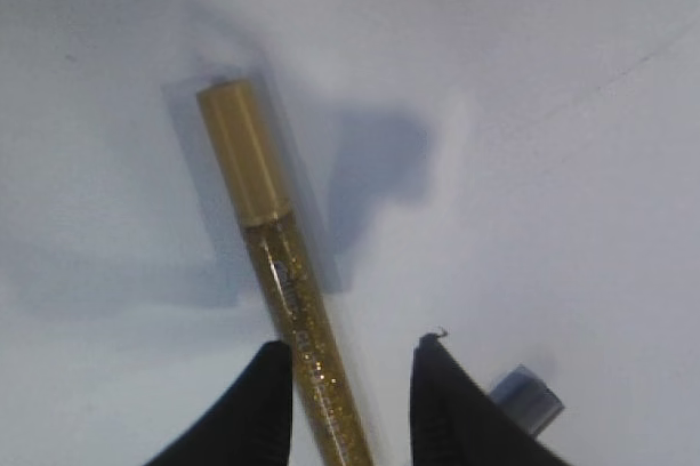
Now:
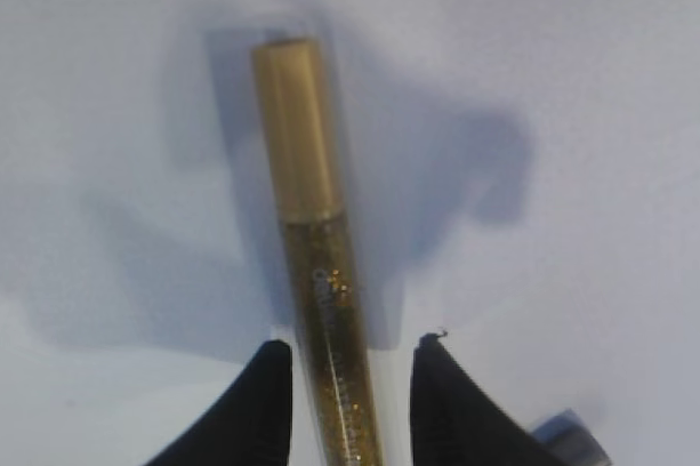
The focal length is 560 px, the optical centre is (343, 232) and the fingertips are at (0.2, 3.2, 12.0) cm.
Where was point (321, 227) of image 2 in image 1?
[273, 227]
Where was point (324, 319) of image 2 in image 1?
[287, 303]
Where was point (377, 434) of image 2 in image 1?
[352, 400]
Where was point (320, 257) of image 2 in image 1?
[275, 252]
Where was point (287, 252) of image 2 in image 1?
[249, 251]
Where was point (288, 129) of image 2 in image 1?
[233, 151]
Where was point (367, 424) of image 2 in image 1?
[341, 392]
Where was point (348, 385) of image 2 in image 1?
[318, 358]
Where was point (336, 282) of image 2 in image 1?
[292, 271]
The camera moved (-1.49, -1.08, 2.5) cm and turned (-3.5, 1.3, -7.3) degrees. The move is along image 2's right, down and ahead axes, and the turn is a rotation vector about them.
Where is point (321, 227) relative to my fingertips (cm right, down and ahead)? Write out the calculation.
Match in image 1: (273, 227)
Lens distortion: small
Without the rotation = (273, 227) rotated by (3.5, -1.3, 7.3) degrees = (263, 183)
Parallax in x = 263 - 321 = -58 px
Pixels from centre = 263 - 343 = -80 px
Depth = (focal length * move right - pixels from centre * move ahead) / parallax = (560 * (-1.49) - (-80) * 2.5) / (-58) = (-834.4 - (-200)) / (-58) = -634.4 / (-58) = 10.9 cm
Right of the camera = (x - centre x) * depth / focal length = (321 - 343) * 10.9 / 560 = -0.4 cm
Down from the camera = (y - centre y) * depth / focal length = (227 - 232) * 10.9 / 560 = -0.1 cm
Offset = (right, down, depth) - fingertips = (-0.4, -0.1, 10.9) - (0.2, 3.2, 12.0) = (-0.6, -3.3, -1.1) cm
Between the fingers? no
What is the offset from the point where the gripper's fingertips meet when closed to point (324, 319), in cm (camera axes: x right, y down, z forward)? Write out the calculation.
Match in image 1: (287, 303)
Lens distortion: small
Without the rotation = (287, 303) rotated by (3.5, -1.3, 7.3) degrees = (268, 260)
Parallax in y = 260 - 319 = -59 px
Pixels from centre = 260 - 232 = 28 px
Depth = (focal length * move down - pixels from centre * move ahead) / parallax = (560 * (-1.08) - 28 * 2.5) / (-59) = (-604.8 - 70) / (-59) = -674.8 / (-59) = 11.4 cm
Right of the camera = (x - centre x) * depth / focal length = (324 - 343) * 11.4 / 560 = -0.4 cm
Down from the camera = (y - centre y) * depth / focal length = (319 - 232) * 11.4 / 560 = 1.8 cm
Offset = (right, down, depth) - fingertips = (-0.4, 1.8, 11.4) - (0.2, 3.2, 12.0) = (-0.6, -1.4, -0.6) cm
Between the fingers? maybe
